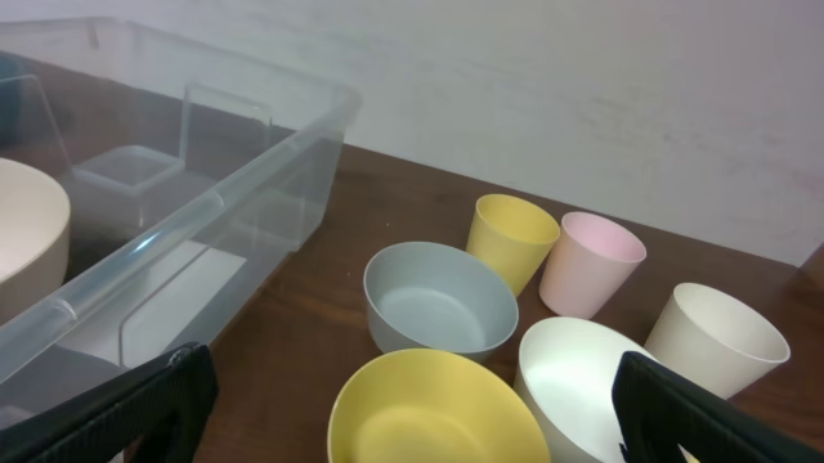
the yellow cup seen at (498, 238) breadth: 0.068 m.
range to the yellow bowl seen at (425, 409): 0.270 m.
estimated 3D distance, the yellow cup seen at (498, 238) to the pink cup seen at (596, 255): 0.082 m.
